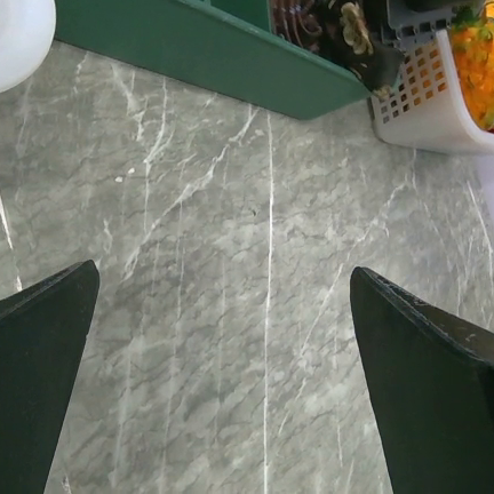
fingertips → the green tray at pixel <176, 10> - 15 centimeters
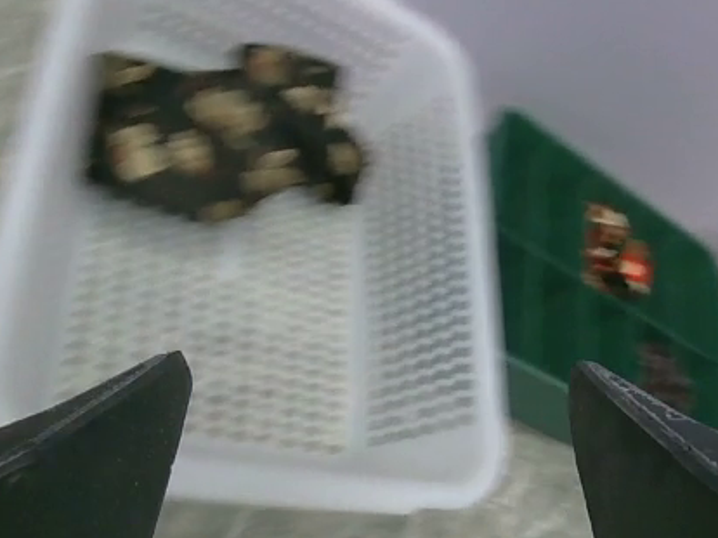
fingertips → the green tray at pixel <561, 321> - 43 centimeters
